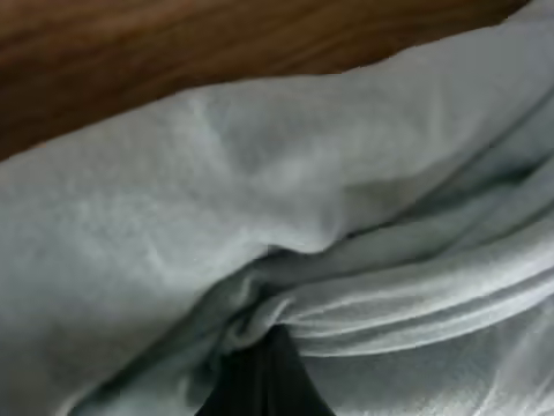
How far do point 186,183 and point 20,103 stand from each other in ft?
0.110

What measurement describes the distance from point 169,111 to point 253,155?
1.7 centimetres

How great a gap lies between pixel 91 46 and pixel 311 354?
81 millimetres

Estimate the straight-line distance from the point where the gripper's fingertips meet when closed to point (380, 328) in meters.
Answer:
0.029

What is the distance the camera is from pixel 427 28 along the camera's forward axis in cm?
10.4

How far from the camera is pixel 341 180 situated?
84mm

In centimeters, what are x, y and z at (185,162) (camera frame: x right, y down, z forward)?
(-1.6, -0.8, 6.7)

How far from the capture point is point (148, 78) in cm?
7.5

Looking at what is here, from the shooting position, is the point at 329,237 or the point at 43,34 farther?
the point at 329,237

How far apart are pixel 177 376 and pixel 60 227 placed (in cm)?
3.8

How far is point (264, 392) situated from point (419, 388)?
5.5cm

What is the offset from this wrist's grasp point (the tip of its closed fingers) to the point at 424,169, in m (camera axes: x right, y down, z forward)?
(0.041, -0.044, 0.002)

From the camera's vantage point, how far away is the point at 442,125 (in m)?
0.097

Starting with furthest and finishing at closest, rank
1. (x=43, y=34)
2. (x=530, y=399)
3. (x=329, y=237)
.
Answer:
(x=530, y=399), (x=329, y=237), (x=43, y=34)

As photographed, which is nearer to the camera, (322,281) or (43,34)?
(43,34)

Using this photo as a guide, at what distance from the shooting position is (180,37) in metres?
0.075

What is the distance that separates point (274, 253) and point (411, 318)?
43mm

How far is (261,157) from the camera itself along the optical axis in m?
0.073

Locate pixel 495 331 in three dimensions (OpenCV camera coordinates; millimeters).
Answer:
(65, 36, 111)

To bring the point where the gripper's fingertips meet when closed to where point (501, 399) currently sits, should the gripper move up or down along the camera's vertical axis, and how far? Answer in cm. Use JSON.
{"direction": "down", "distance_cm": 2.1}

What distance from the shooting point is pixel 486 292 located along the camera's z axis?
0.105 metres

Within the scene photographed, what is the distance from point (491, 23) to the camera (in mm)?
117

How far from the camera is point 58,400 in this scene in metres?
0.065

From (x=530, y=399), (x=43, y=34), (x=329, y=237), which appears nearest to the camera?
(x=43, y=34)

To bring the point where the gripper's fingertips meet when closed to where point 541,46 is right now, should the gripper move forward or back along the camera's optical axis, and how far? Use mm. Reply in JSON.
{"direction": "forward", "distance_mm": 21}

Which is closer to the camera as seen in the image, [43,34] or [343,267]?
[43,34]

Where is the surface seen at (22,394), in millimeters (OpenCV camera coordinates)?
(-43, 32, 62)
